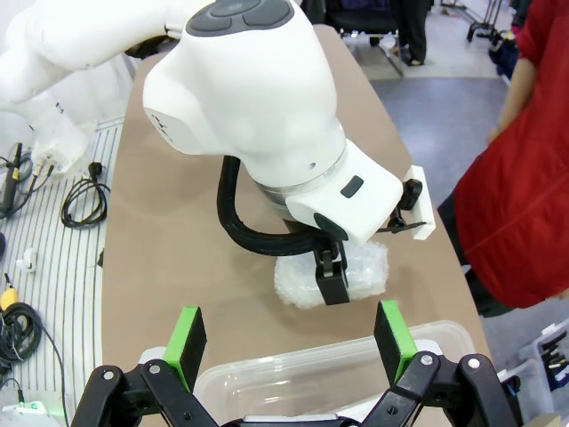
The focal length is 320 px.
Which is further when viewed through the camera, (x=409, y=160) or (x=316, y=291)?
(x=409, y=160)

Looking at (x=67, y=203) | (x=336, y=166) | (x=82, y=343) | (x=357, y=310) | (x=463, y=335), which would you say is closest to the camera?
(x=336, y=166)

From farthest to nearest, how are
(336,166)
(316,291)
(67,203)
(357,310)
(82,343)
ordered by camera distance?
(67,203) > (82,343) > (357,310) > (316,291) > (336,166)

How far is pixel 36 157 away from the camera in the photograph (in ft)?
2.445

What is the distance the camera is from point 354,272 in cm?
39.8

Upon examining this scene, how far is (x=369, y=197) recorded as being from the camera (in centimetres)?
24.7

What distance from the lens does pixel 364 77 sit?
0.719 meters

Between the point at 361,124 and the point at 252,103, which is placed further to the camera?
the point at 361,124

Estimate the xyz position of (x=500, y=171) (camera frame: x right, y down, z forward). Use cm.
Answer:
(40.6, -9.1, 51.5)

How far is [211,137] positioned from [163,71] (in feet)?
0.196

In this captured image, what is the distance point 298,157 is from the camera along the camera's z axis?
225 millimetres

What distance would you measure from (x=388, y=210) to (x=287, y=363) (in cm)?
20.3

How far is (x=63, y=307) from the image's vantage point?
0.606m

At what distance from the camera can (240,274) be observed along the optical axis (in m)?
0.492

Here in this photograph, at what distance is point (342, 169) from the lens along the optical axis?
0.256m

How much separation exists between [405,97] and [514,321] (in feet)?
5.176

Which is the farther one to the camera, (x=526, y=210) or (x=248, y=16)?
(x=526, y=210)

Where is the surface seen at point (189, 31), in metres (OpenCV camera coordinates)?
(-0.057, -0.112, 0.165)

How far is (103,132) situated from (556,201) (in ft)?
3.792

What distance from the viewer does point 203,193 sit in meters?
0.574

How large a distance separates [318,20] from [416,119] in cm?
98.5

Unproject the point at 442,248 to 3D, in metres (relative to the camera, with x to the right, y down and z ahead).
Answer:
(0.258, 0.048, 0.490)

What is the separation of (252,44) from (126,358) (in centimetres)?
46.7
